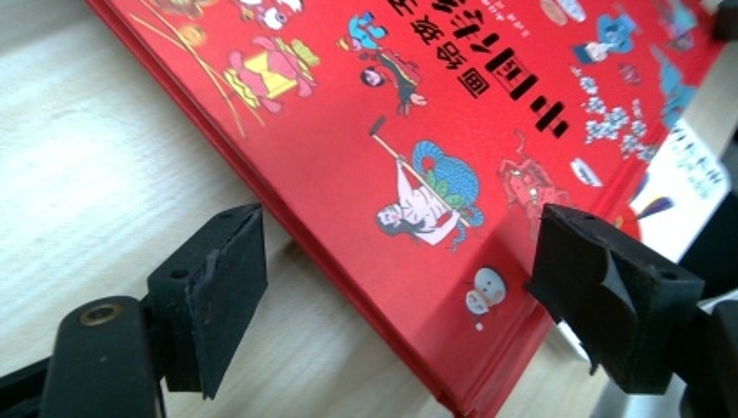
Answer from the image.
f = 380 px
If I'm looking through this camera, how far away is point (335, 293), in m?
Answer: I'd say 0.110 m.
If I'm looking through this camera, how far away is point (87, 244), in m?
Answer: I'd say 0.095 m.
If I'm looking through this camera, how far away is point (590, 220), in m?
Answer: I'd say 0.082 m.
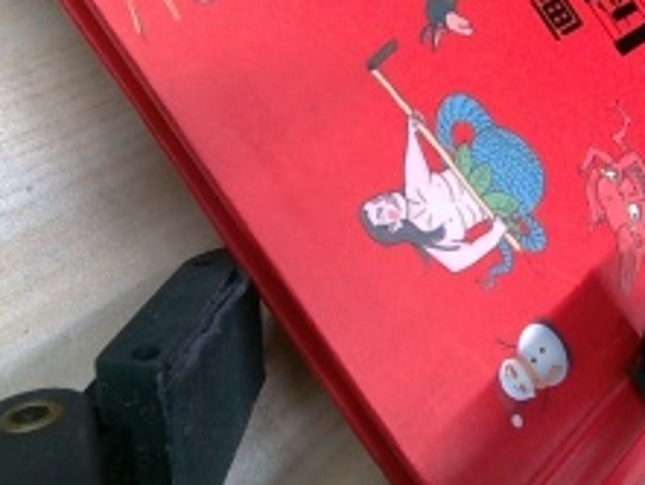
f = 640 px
If I'm looking through this camera, how far away is point (354, 103), in m?
Answer: I'd say 0.082 m.
If I'm looking through this camera, how far away is point (141, 10), in m?
Answer: I'd say 0.077 m.
If I'm looking through this camera, how far away is point (208, 118), in m?
Answer: I'd say 0.076 m.
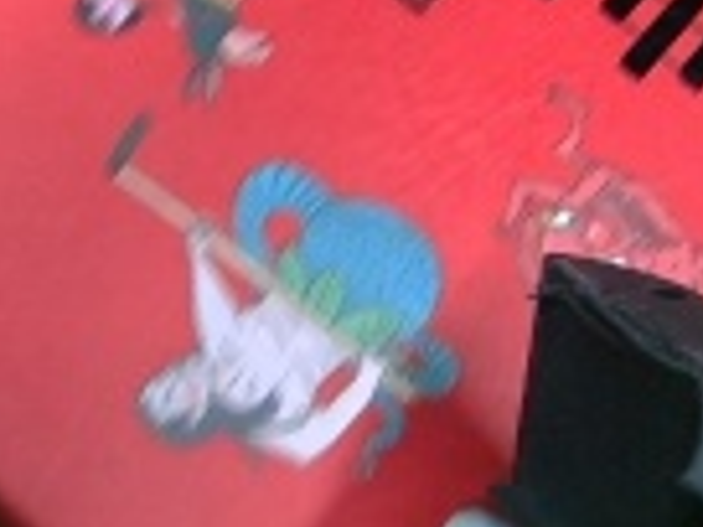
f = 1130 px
If I'm looking through this camera, how far away is point (426, 457), in m?
Answer: I'd say 0.109 m.
If I'm looking through this camera, how far away is point (421, 90), in m?
Answer: I'd say 0.122 m.
If I'm looking through this camera, how far away is point (669, 167), in m?
Answer: I'd say 0.130 m.
